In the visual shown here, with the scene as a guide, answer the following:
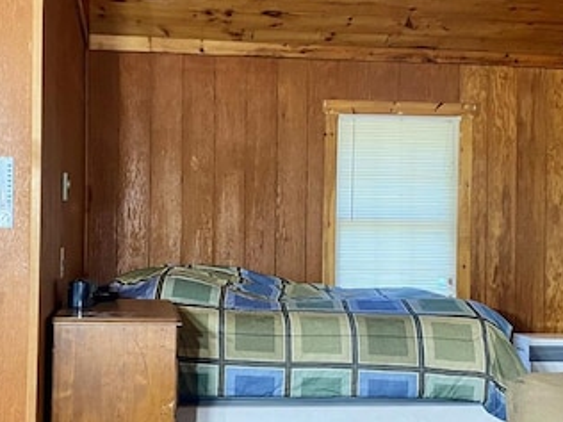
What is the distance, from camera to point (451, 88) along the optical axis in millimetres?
4667

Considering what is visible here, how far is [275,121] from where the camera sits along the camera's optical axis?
450 centimetres

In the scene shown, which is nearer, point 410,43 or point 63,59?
point 63,59

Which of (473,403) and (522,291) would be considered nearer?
(473,403)

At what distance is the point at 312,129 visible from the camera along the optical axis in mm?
4533

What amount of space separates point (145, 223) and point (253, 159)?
2.53 feet

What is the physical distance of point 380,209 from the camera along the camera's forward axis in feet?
15.1

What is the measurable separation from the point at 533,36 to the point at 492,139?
66cm

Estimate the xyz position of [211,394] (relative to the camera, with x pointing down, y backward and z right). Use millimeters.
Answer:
(807, -3148, -310)

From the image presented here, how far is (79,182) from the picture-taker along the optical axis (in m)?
3.81

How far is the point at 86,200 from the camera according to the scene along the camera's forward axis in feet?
13.9

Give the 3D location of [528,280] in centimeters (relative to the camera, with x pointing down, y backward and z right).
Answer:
(45, -473, 158)

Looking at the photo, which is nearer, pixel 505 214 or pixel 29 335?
pixel 29 335

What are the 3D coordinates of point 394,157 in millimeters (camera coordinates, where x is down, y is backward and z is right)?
(-333, -4626, 707)

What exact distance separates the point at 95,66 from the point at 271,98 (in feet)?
3.53

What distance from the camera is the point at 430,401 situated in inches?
130

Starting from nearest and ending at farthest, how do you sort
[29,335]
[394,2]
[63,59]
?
1. [29,335]
2. [63,59]
3. [394,2]

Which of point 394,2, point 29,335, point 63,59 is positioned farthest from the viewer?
point 394,2

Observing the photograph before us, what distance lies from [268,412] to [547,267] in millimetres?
2431

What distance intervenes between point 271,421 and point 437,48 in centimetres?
258

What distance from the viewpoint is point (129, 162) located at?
14.3ft

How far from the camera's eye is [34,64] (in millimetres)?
2126

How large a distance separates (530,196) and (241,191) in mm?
1858
